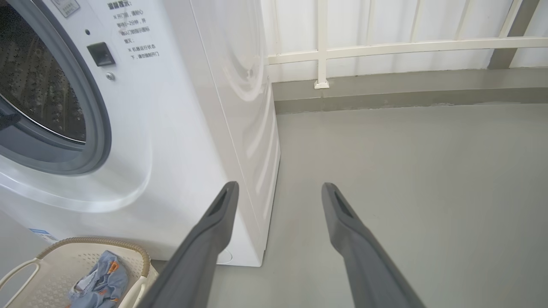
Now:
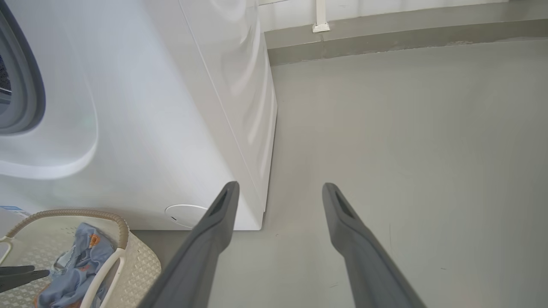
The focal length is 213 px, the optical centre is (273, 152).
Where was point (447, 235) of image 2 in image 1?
[423, 281]
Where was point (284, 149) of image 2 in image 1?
[285, 193]
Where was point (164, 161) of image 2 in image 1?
[192, 206]
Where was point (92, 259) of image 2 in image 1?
[109, 284]
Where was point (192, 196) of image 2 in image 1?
hidden
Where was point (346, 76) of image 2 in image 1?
[342, 129]
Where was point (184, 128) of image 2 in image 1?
[214, 185]
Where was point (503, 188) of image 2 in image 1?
[473, 241]
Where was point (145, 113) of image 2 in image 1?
[188, 173]
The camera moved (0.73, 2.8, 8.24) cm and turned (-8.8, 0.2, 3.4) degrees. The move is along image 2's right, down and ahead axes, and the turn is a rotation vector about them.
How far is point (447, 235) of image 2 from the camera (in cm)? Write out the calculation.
Match in image 1: (423, 281)
Lens distortion: small
Without the rotation = (423, 281) rotated by (8.8, -0.2, -3.4) degrees = (417, 231)
Parallax in x = 417 - 447 = -30 px
Pixels from centre = 417 - 273 = 144 px
Depth = (focal length × move right - pixels from centre × move ahead) / parallax = (213 × 0.73 - 144 × 8.24) / (-30) = (155.49 - 1186.56) / (-30) = -1031.07 / (-30) = 34.4 cm
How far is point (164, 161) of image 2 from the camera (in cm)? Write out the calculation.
Match in image 1: (192, 206)
Lens distortion: small
Without the rotation = (192, 206) rotated by (8.8, -0.2, -3.4) degrees = (196, 177)
Parallax in x = 196 - 164 = 32 px
Pixels from centre = 196 - 273 = -77 px
Depth = (focal length × move right - pixels from centre × move ahead) / parallax = (213 × 0.73 - (-77) × 8.24) / 32 = (155.49 - (-634.48)) / 32 = 789.97 / 32 = 24.7 cm
